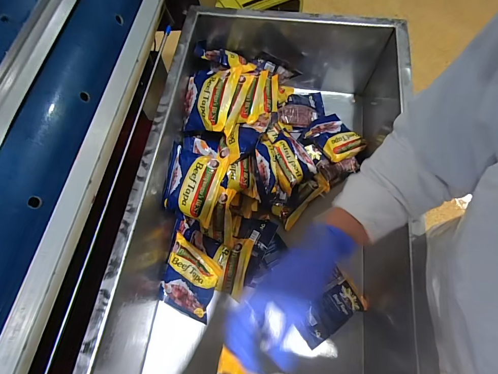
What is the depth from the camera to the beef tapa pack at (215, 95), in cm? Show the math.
Opposite edges: (239, 69), (184, 130)
Real span across the view: about 18.2 cm
Apparent span = sqrt((239 - 184)^2 + (130 - 69)^2) = 82 px
Focal length: about 290 px
Depth = focal length * real span / apparent span = 290 * 18.2 / 82 = 64.4 cm
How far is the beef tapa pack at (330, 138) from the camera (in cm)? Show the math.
Opposite edges: (313, 120), (354, 156)
Real span across the view: about 14.5 cm
Apparent span = sqrt((354 - 313)^2 + (156 - 120)^2) = 55 px
Depth = focal length * real span / apparent span = 290 * 14.5 / 55 = 76.5 cm
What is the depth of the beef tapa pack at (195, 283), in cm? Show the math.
Opposite edges: (177, 232), (206, 323)
Real span across the view: about 20.9 cm
Apparent span = sqrt((206 - 177)^2 + (323 - 232)^2) = 96 px
Depth = focal length * real span / apparent span = 290 * 20.9 / 96 = 63.1 cm
